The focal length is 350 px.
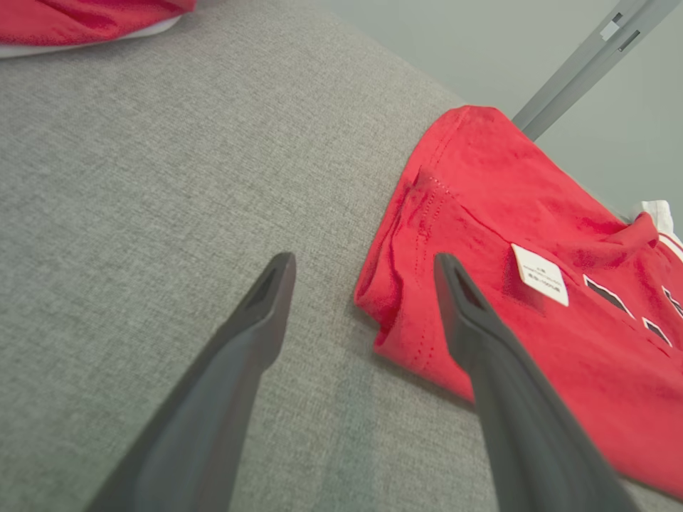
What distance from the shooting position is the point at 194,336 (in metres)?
0.106

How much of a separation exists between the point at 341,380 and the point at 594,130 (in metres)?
0.698

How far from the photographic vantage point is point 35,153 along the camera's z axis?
0.370 feet

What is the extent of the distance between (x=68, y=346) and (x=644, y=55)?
0.738 metres

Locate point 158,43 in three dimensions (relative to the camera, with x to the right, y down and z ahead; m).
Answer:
(-0.087, -0.101, 0.164)

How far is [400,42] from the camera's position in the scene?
57.9cm

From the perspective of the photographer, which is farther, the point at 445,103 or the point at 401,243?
the point at 445,103

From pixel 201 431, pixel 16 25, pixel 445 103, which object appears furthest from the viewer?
pixel 445 103

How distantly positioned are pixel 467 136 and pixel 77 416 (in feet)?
0.801

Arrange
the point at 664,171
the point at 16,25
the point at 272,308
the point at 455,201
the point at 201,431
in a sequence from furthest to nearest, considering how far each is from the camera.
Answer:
1. the point at 664,171
2. the point at 455,201
3. the point at 16,25
4. the point at 272,308
5. the point at 201,431

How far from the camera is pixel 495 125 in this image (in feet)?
0.790

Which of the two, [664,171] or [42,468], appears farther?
[664,171]

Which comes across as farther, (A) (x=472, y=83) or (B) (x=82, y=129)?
(A) (x=472, y=83)

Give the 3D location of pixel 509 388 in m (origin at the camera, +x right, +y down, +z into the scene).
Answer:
(0.033, 0.026, 0.068)

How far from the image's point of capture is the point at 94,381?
0.092m

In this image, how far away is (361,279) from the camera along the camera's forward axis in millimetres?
138

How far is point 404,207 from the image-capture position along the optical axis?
0.167 metres

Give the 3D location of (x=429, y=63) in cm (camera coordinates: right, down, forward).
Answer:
(15.3, -33.5, 59.1)

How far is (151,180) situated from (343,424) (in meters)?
0.106

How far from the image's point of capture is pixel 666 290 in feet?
0.748

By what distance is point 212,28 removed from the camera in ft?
0.623

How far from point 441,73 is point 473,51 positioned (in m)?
0.061

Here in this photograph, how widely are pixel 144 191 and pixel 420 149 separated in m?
0.150
